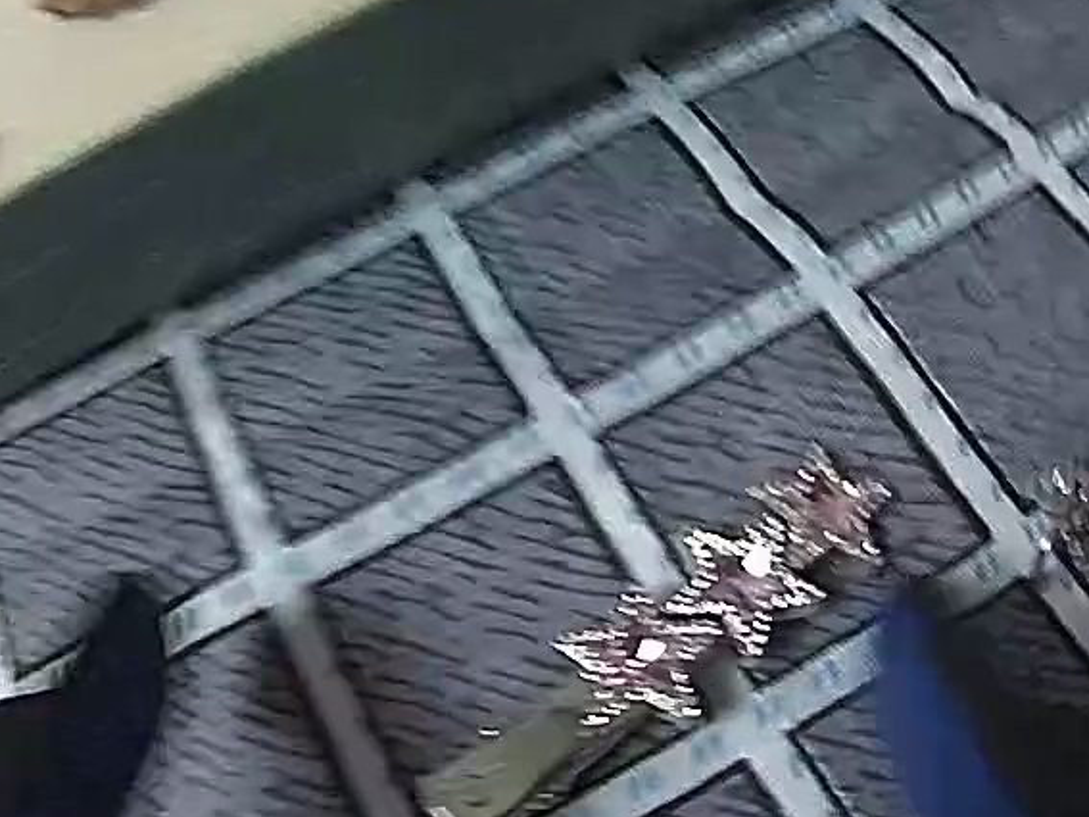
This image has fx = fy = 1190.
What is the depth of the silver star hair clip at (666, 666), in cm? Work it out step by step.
Actual span ≈ 1.6 cm
Endpoints: (614, 601), (702, 711)
Apparent span = √((702 - 614)² + (711 - 601)²) = 141 px
Distance from the camera = focal length × actual span / apparent span = 1190 × 1.6 / 141 = 13.5 cm
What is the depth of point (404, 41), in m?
0.152
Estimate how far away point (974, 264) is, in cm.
15.3
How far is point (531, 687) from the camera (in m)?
0.128
